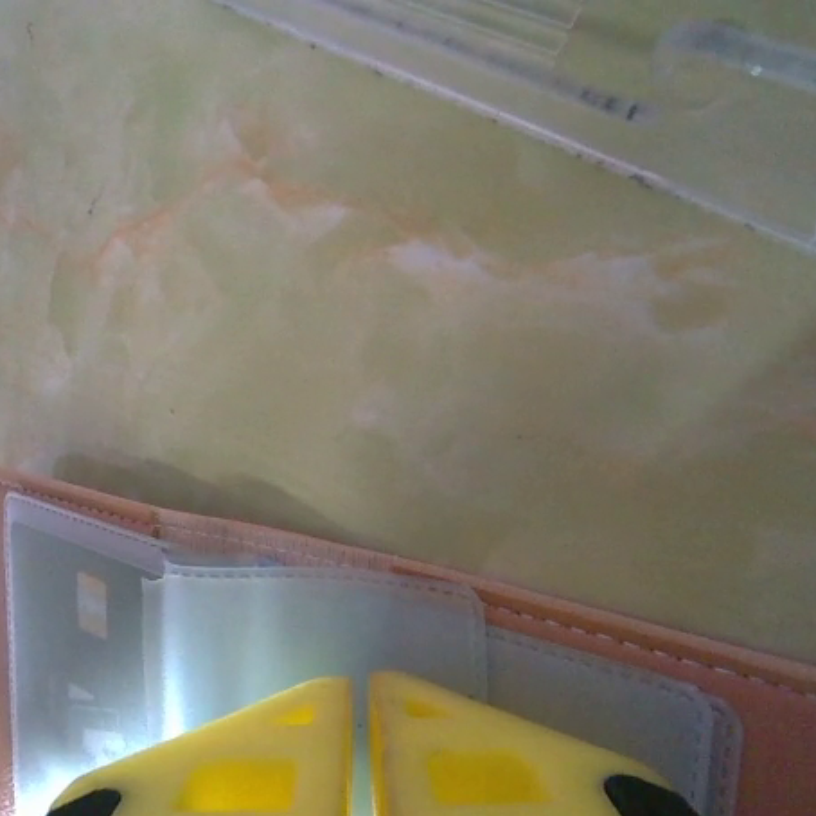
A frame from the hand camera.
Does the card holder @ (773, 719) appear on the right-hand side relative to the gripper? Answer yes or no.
Yes.
